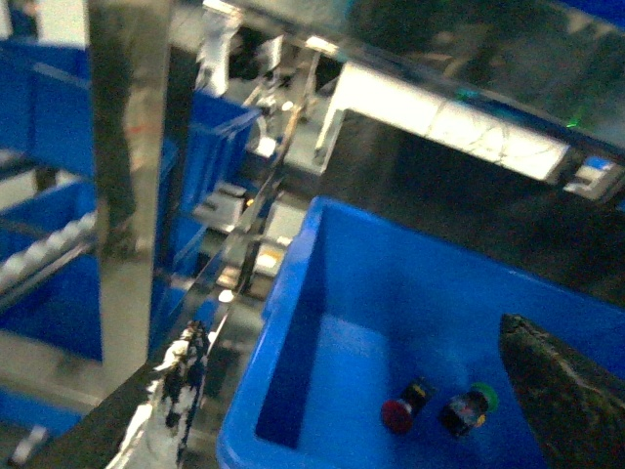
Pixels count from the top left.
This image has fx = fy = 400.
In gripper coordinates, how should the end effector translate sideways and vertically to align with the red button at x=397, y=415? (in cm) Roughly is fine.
8 cm to the right / 32 cm down
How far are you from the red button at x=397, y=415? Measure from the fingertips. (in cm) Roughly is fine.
around 39 cm
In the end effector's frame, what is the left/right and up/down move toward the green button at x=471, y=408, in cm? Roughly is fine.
17 cm to the right / 34 cm down
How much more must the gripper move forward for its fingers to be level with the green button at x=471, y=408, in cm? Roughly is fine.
around 23 cm
